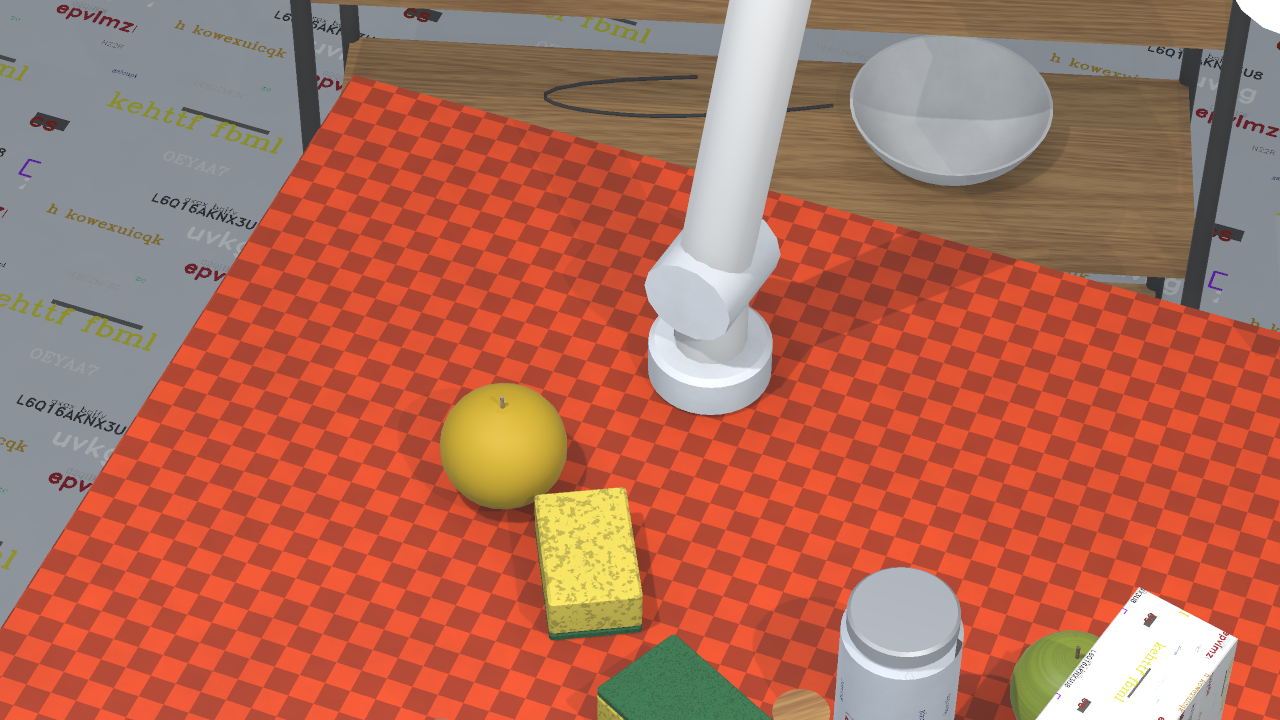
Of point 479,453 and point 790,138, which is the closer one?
point 479,453

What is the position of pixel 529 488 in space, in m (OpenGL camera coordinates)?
(-0.070, -0.082, -2.329)

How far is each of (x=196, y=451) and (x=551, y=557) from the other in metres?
0.266

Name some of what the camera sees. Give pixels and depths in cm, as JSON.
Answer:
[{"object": "sponge", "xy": [588, 563], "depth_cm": 229.0}]

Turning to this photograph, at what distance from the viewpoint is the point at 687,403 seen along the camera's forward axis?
2.414 m

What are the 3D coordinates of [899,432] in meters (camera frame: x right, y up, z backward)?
(0.171, -0.048, -2.414)

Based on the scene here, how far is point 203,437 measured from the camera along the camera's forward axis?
2407 mm

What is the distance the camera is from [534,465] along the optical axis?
232.1 cm

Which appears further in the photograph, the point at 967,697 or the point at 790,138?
the point at 790,138

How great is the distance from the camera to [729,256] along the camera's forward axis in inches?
91.59

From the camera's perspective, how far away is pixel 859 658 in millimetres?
2142

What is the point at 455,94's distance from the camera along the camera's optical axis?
3.424 m

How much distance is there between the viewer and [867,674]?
2.142 m

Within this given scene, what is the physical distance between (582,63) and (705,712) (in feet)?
4.395

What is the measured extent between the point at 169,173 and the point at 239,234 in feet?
0.383

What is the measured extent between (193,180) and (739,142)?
5.284 feet

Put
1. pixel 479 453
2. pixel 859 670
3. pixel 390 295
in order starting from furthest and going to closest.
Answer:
pixel 390 295
pixel 479 453
pixel 859 670

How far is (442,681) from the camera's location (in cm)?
227.5
